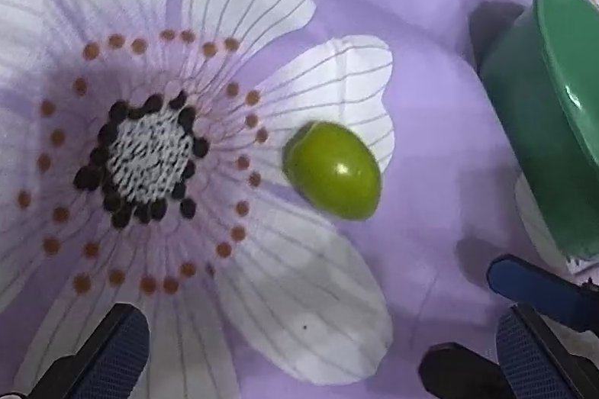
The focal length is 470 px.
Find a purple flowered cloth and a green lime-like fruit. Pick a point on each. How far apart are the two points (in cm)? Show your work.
Purple flowered cloth: pixel (33, 17), depth ≈ 13.6 cm
Green lime-like fruit: pixel (330, 165), depth ≈ 18.8 cm
Offset in the image plane ≈ 11.7 cm
Depth offset = 18.8 - 13.6 = 5.2 cm
Total distance = √(offset in the image plane² + depth offset²) = √(11.7² + 5.2²) = 12.8 cm
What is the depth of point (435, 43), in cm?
25.1
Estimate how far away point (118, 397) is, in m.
0.090
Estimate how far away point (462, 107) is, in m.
0.245
